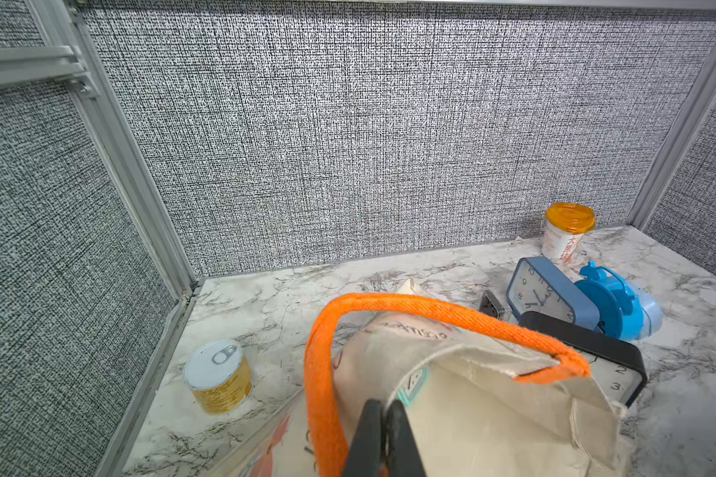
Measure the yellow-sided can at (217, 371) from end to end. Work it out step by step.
True span ≈ 9.0 cm
Edges: (202, 346), (238, 404)
Span in pixels = √((238 - 202)² + (404 - 346)²) = 68 px
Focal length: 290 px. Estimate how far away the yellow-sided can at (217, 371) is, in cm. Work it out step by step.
Depth = focal length · true span / span in pixels = 290 · 9.0 / 68 = 38.4 cm
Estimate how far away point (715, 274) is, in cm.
67.0
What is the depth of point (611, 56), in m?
0.594
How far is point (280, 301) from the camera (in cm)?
56.4
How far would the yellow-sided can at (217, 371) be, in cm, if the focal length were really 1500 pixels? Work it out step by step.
Depth = focal length · true span / span in pixels = 1500 · 9.0 / 68 = 198.5 cm
